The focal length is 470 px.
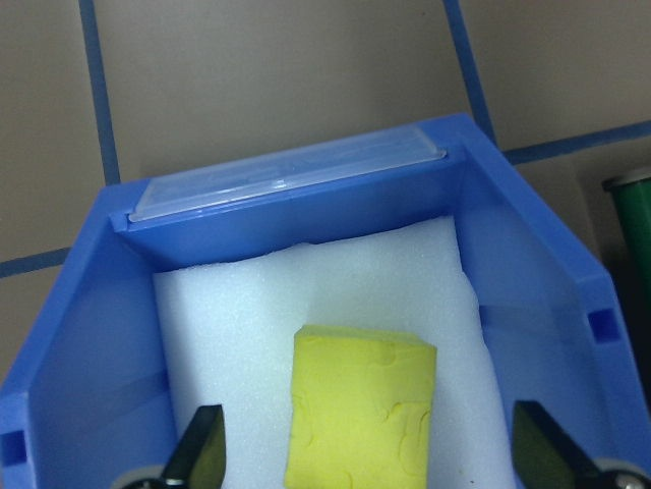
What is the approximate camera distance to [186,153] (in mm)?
296

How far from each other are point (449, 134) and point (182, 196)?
13.1 cm

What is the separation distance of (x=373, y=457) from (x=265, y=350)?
0.090 metres

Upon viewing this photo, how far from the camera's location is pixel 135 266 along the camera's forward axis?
24.2cm

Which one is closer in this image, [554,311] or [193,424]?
[193,424]

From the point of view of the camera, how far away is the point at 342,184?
0.222 metres

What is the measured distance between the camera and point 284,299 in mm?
259

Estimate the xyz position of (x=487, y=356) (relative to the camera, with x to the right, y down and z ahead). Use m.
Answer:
(0.084, 0.059, 0.251)

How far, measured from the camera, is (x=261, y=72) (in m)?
0.299

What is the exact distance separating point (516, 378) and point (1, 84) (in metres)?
0.355

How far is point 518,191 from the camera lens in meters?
0.188

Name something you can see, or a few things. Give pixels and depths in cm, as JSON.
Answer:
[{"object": "yellow block", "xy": [358, 413], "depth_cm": 19.1}]

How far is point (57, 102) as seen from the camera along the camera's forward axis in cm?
30.3

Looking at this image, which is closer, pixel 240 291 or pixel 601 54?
pixel 240 291

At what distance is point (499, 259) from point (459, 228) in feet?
0.170

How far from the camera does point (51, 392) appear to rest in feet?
0.537

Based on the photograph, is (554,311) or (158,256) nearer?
(554,311)

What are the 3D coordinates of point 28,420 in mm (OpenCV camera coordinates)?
(-97, 56, 151)
